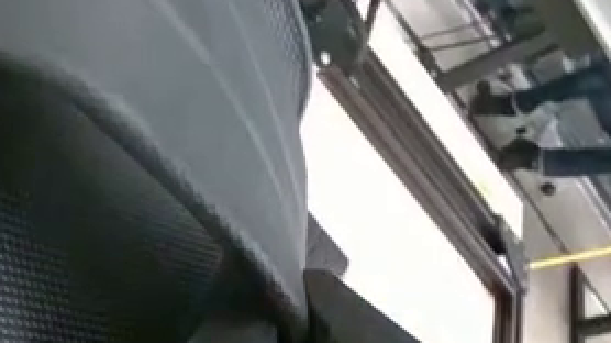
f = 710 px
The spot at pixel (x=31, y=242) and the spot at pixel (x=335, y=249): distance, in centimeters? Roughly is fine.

approx. 28 cm

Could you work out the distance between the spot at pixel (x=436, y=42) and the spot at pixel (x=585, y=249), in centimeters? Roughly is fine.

approx. 137 cm

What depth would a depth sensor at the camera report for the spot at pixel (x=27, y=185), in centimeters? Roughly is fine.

approx. 13 cm

